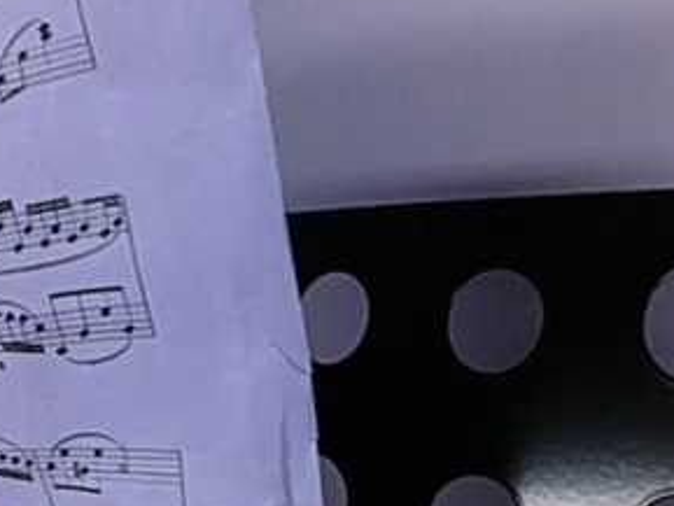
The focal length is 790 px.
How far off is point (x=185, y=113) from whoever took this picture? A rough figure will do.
0.13 m
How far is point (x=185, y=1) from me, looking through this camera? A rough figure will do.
0.13 m
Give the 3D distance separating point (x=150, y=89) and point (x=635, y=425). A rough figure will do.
0.10 m
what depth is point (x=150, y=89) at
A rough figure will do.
0.13 m
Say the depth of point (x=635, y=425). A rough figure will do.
0.13 m
